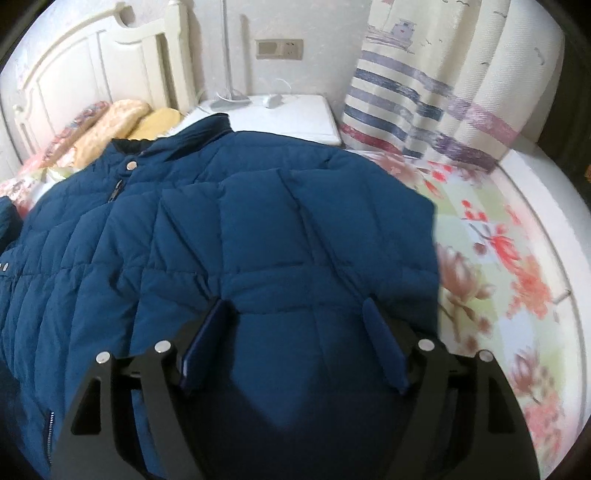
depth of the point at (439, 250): 6.4 inches.
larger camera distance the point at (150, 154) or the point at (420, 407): The point at (150, 154).
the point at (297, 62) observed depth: 26.1 inches.
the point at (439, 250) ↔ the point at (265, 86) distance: 35.0 inches.
